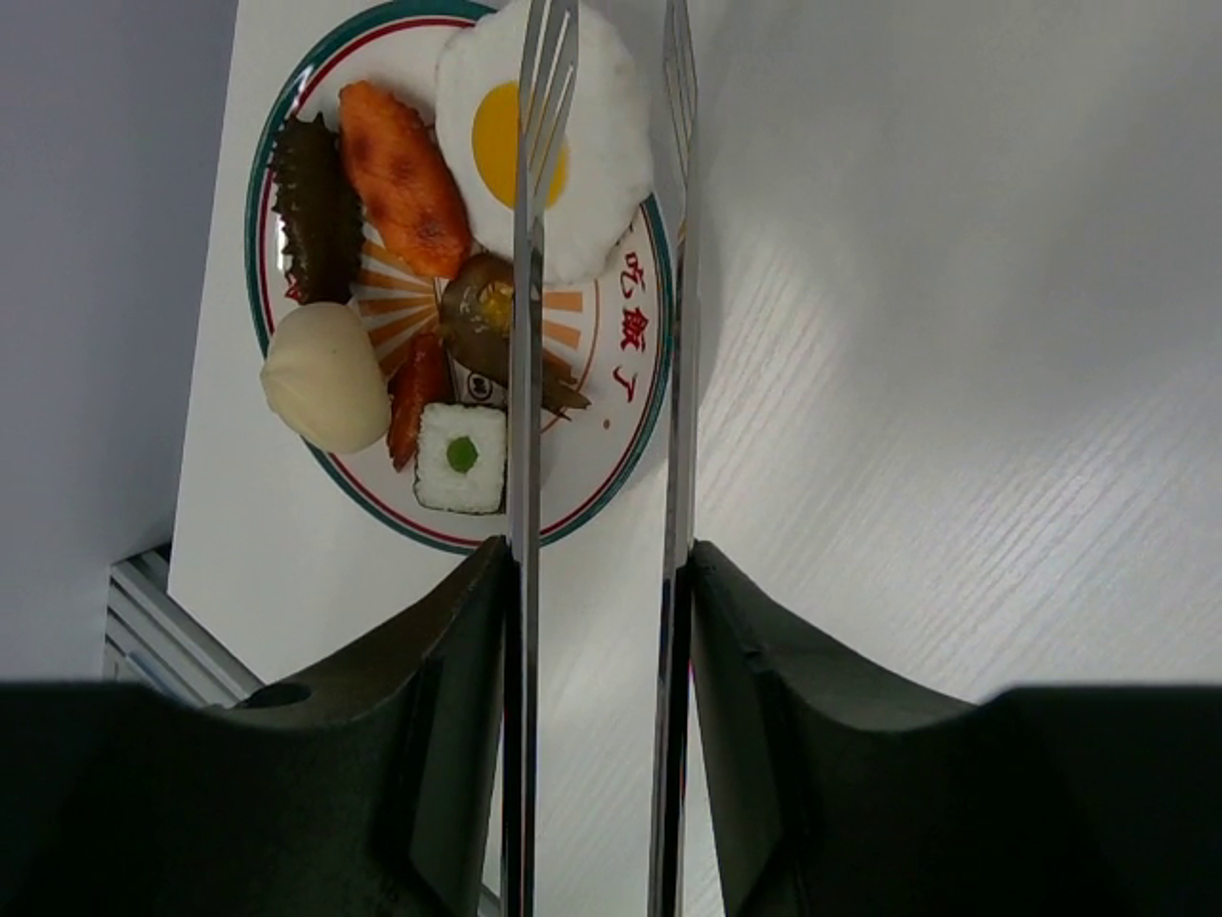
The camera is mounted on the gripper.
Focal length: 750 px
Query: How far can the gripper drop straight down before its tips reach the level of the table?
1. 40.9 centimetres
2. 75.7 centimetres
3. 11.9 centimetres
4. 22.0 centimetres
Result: 3
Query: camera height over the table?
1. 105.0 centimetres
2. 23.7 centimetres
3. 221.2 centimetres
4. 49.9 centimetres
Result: 2
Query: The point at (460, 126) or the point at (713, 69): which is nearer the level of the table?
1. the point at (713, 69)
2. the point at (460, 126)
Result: 1
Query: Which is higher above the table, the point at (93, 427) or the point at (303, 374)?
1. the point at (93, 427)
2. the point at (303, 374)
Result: 2
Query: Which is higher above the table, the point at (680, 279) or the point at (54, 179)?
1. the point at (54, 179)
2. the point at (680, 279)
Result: 1
